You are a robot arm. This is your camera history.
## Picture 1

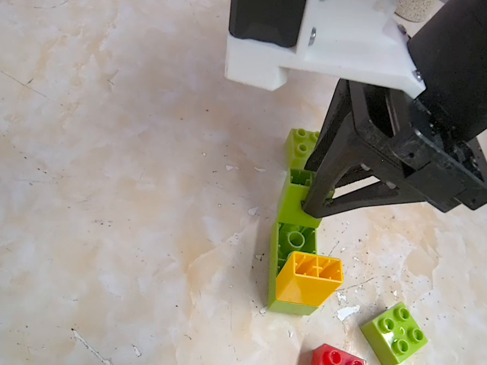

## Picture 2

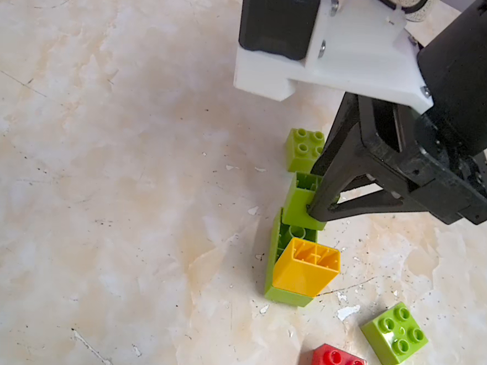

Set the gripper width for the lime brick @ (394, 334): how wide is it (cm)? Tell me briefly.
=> 3.7cm, roughly.
